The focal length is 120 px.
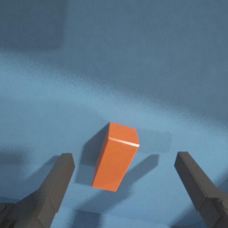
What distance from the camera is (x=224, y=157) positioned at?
111 mm

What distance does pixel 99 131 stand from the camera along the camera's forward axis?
0.10 metres

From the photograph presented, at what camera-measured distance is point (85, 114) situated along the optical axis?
96 millimetres

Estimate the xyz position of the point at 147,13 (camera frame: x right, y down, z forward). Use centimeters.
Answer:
(1.9, -5.7, 6.6)

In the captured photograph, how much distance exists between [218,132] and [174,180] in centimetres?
6.8

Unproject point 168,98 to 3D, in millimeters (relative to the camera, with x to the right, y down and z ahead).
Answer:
(41, -11, 87)

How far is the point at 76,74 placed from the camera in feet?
0.27

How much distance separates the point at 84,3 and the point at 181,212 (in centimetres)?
24.0

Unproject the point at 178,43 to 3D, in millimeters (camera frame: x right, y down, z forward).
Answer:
(41, -44, 71)

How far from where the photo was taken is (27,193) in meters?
0.14

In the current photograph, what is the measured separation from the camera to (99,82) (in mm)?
84

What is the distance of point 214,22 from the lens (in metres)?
0.07

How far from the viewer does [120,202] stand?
0.15 m

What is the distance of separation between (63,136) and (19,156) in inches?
2.09

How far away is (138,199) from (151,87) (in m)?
0.14

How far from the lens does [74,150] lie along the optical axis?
0.370 ft
